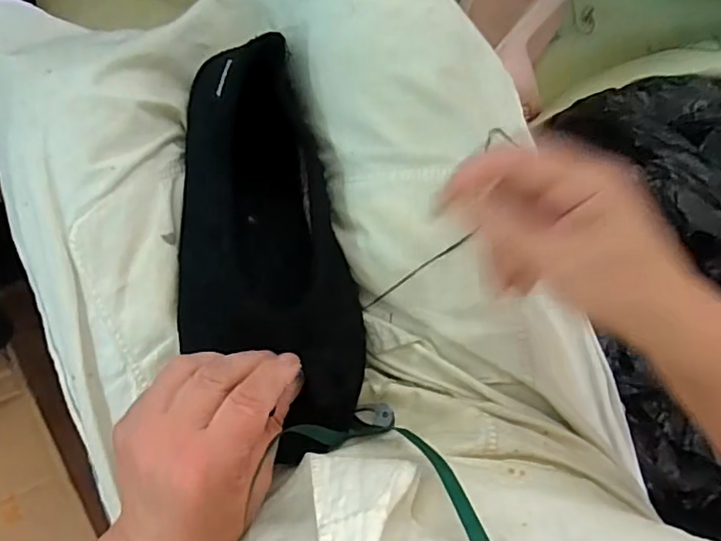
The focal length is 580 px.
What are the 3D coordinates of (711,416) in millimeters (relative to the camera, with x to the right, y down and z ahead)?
(187, 78, 309)

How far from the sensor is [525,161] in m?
0.262

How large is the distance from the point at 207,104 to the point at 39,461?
37.4cm

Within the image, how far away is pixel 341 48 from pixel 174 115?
114 mm

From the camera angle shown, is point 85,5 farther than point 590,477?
Yes

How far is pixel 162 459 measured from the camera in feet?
0.885

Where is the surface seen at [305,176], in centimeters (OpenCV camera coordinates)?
(-3.3, -5.7, 35.2)

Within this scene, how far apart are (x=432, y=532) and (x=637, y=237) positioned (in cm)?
16.4

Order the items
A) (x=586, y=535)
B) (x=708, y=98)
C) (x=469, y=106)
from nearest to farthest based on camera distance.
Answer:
(x=586, y=535), (x=469, y=106), (x=708, y=98)

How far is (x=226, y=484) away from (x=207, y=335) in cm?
9.4

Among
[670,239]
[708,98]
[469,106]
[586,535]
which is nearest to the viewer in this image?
[586,535]

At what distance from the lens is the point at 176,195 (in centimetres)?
35.7

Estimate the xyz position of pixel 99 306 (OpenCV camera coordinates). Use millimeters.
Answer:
(-155, 21, 345)

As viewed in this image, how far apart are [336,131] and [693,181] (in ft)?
1.268

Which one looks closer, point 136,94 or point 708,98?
point 136,94

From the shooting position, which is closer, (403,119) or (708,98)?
(403,119)

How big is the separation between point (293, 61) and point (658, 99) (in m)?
0.483

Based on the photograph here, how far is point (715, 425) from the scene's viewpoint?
0.309 m

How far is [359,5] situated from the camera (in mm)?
340

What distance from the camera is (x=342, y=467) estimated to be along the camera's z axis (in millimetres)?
284

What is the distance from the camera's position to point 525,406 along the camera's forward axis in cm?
36.5

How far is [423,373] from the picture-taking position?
374mm

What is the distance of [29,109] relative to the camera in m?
0.329
